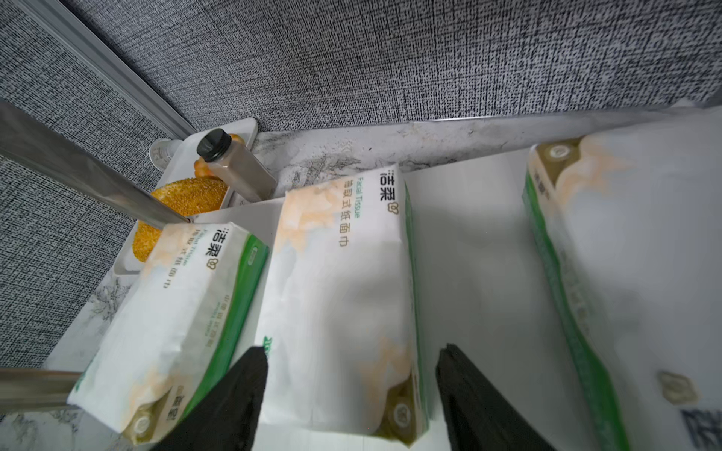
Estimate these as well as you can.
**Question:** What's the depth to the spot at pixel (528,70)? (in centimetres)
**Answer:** The depth is 27.2 centimetres.

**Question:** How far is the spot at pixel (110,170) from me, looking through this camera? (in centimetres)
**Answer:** About 25.2 centimetres.

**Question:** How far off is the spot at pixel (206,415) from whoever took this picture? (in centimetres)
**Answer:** I'd estimate 6.4 centimetres.

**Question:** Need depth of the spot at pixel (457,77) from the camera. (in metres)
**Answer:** Approximately 0.306 metres.

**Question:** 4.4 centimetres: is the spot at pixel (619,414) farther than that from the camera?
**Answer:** yep

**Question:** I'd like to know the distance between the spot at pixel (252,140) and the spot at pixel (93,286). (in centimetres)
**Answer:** About 44.7 centimetres.

